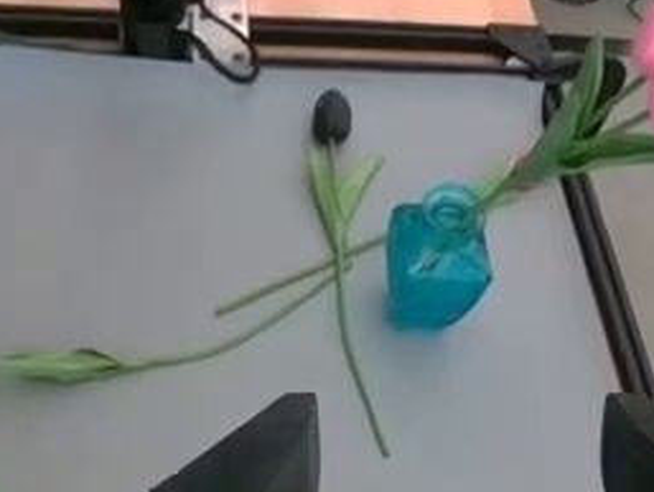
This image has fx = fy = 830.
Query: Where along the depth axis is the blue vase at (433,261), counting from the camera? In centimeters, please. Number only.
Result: 55.9
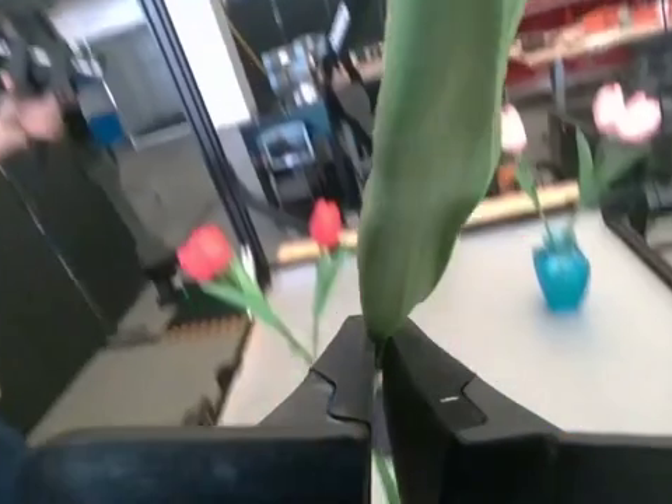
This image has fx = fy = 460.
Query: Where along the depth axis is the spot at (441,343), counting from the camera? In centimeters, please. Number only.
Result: 71.9
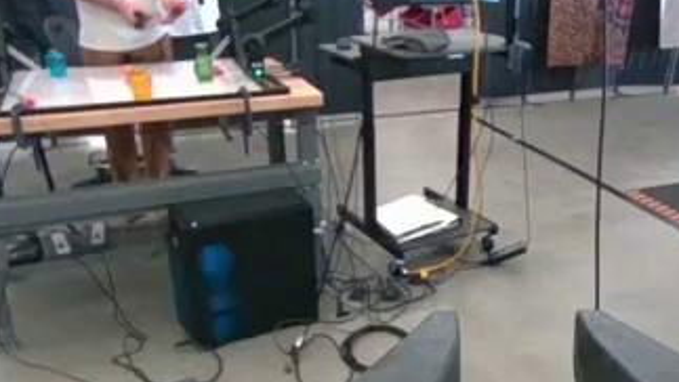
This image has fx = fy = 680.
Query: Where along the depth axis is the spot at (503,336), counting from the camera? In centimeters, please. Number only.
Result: 247.3
